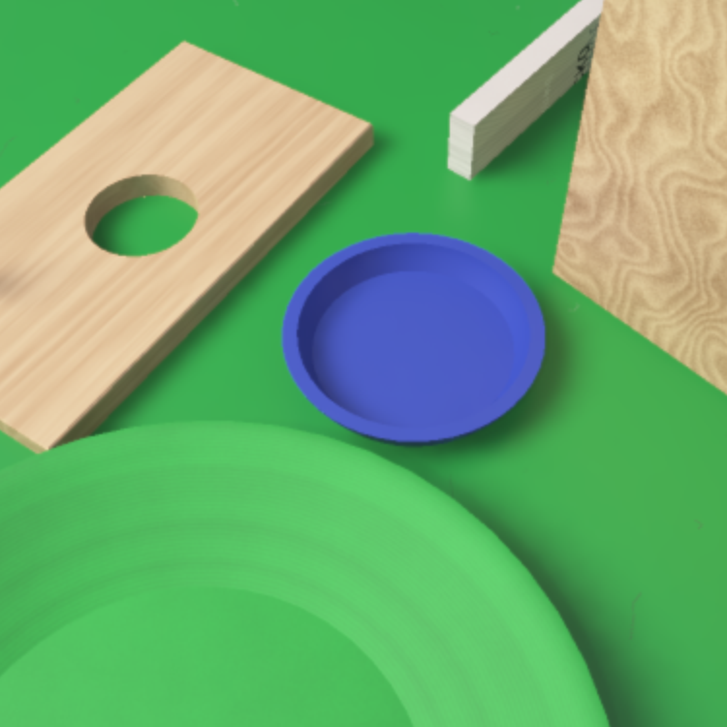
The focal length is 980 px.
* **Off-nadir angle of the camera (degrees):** 36
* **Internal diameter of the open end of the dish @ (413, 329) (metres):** 0.060
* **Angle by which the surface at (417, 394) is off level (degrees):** 0
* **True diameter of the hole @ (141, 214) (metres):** 0.032
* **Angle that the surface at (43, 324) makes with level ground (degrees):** 0
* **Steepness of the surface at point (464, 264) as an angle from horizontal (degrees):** 66
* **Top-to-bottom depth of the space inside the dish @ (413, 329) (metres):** 0.008
